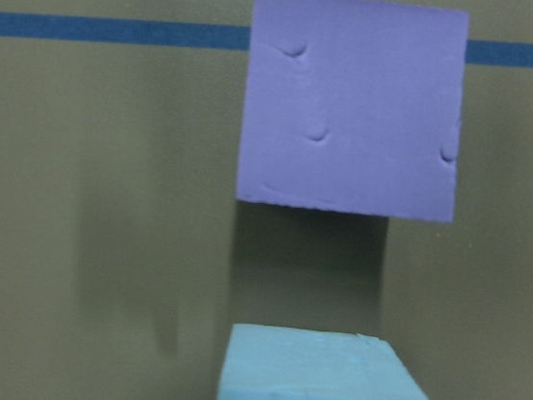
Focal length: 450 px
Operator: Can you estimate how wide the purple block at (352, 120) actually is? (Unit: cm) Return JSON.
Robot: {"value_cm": 6.1}
